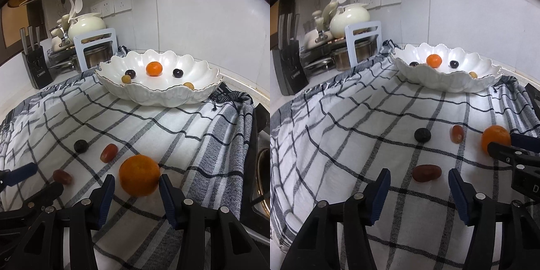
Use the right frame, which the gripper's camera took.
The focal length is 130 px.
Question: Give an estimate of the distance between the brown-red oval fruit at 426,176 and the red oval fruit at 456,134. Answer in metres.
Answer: 0.076m

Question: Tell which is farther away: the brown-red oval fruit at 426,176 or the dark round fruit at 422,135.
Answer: the dark round fruit

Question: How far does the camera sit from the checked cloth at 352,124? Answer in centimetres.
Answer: 19.5cm

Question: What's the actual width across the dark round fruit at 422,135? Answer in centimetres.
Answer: 2.3cm

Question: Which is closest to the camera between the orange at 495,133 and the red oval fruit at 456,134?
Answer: the orange

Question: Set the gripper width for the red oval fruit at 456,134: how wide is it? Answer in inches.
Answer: 0.8in

